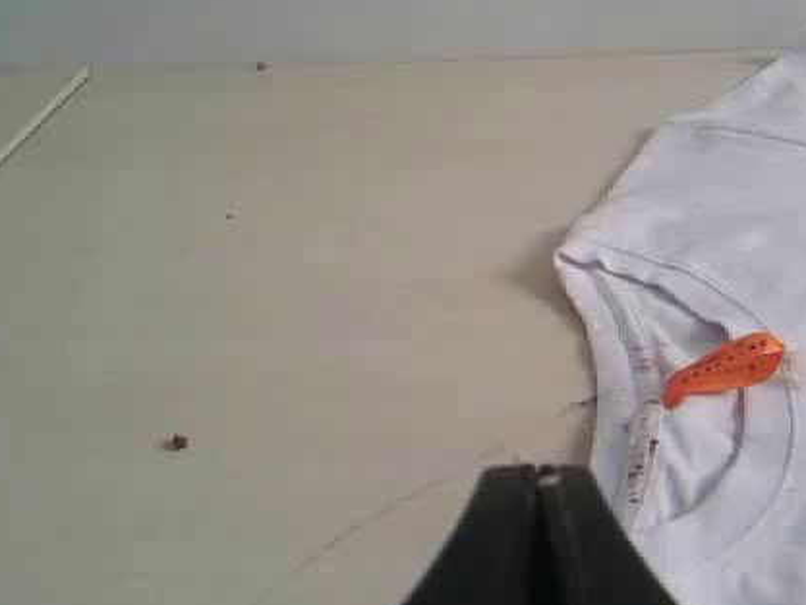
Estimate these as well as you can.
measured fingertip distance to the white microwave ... White microwave not found
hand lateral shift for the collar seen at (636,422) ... 38 mm right
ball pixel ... No ball in this image
